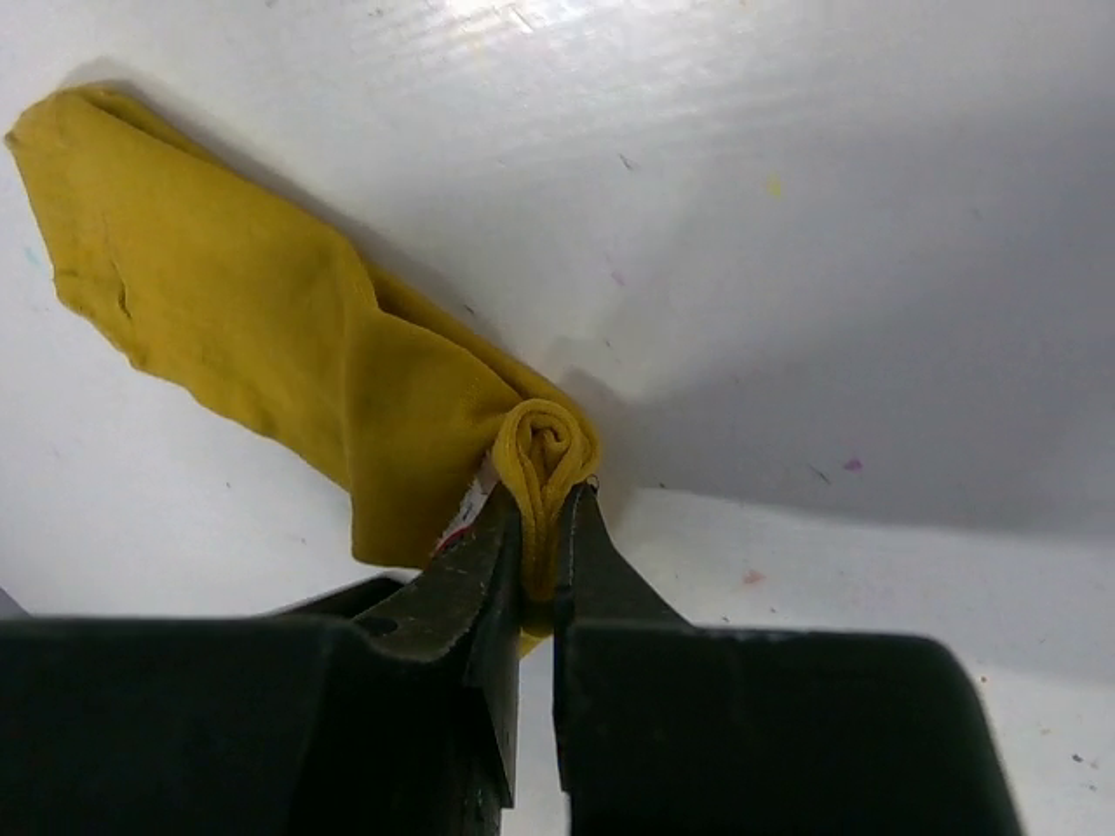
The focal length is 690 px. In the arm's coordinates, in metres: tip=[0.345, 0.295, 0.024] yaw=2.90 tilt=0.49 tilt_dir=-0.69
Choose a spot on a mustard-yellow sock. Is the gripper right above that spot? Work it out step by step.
Mustard-yellow sock: at (244, 314)
Spot straight below the gripper: (570, 467)
Offset right in the image ≈ -0.081 m
Offset up in the image ≈ 0.025 m
Image right, in the arm's axes = (cos(yaw), sin(yaw)) = (cos(2.90), sin(2.90)) = (-0.971, 0.239)
Image up, in the arm's axes = (-sin(yaw), cos(yaw)) = (-0.239, -0.971)
Move = offset right × image right + offset up × image up = -0.081 × (-0.971, 0.239) + 0.025 × (-0.239, -0.971) = (0.073, -0.044) m
Target = tip + move = (0.345, 0.295) + (0.073, -0.044) = (0.418, 0.251) m
Distance to move = √(0.073² + (-0.044)²) = 0.085 m
Lined up (within 0.02 m)? 0.085 ≥ 0.02, so no
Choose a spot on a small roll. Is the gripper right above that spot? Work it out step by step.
Small roll: at (546, 439)
Spot straight below the gripper: (570, 467)
Offset right in the image ≈ 0.000 m
Offset up in the image ≈ 0.017 m
Image right, in the arm's axes = (cos(yaw), sin(yaw)) = (cos(2.90), sin(2.90)) = (-0.971, 0.239)
Image up, in the arm's axes = (-sin(yaw), cos(yaw)) = (-0.239, -0.971)
Move = offset right × image right + offset up × image up = 0.000 × (-0.971, 0.239) + 0.017 × (-0.239, -0.971) = (-0.004, -0.017) m
Target = tip + move = (0.345, 0.295) + (-0.004, -0.017) = (0.341, 0.278) m
Distance to move = √((-0.004)² + (-0.017)²) = 0.017 m
Lined up (within 0.02 m)? 0.017 < 0.02, so yes
